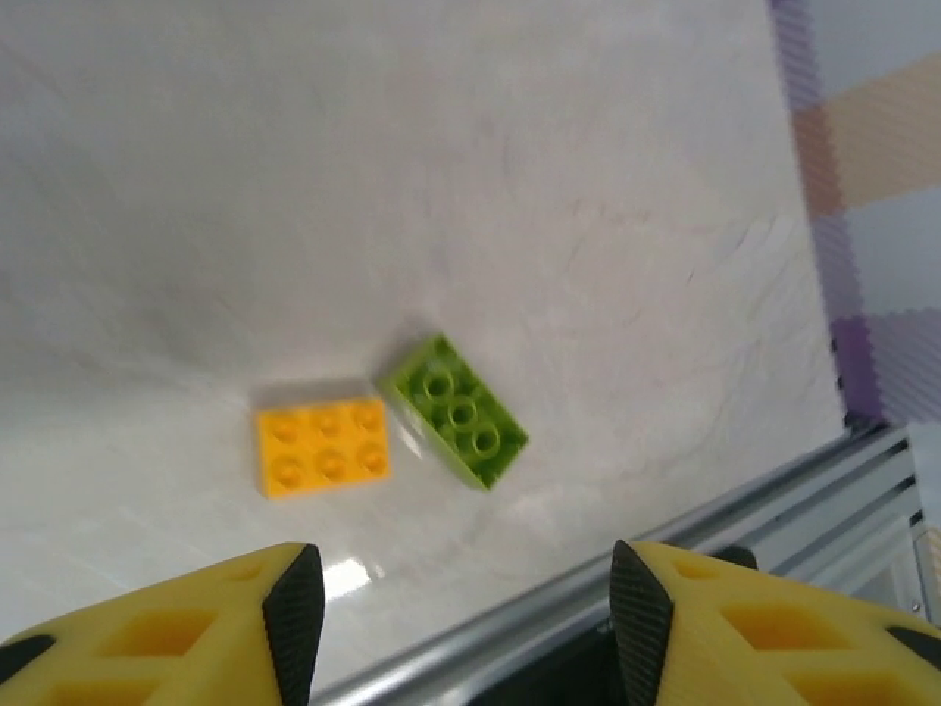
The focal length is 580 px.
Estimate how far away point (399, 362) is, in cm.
25.1
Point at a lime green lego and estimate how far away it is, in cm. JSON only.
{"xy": [456, 408], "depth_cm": 24.5}
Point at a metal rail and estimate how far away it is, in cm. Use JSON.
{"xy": [707, 514], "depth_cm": 34.1}
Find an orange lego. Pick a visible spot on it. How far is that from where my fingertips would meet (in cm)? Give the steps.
Where the fingertips would meet: pixel (466, 573), depth ≈ 9.3 cm
Orange lego: pixel (324, 449), depth ≈ 21.4 cm
Ahead = object depth - fingertip depth = 21.4 - 9.3 = 12.1 cm
Right of the fingertips ≈ -5.2 cm
Down from the fingertips ≈ 0.0 cm
Distance = √(ahead² + right² + down²) = √(12.1² + (-5.2)² + 0.0²) = 13.2 cm
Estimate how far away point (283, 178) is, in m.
0.232
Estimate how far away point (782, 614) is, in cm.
6.8
